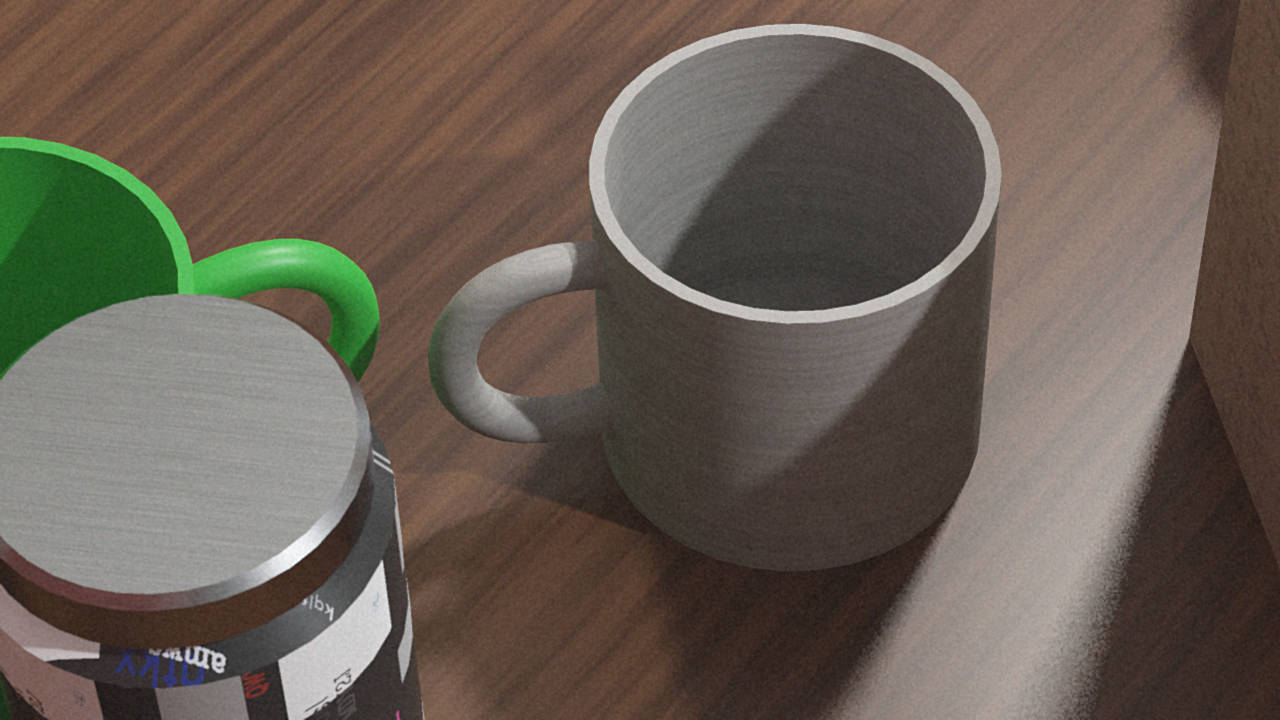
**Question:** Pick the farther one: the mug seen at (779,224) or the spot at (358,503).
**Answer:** mug seen at (779,224)

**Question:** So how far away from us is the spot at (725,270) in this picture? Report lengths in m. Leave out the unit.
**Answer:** 0.759

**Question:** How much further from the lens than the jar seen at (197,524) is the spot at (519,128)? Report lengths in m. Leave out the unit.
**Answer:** 0.226

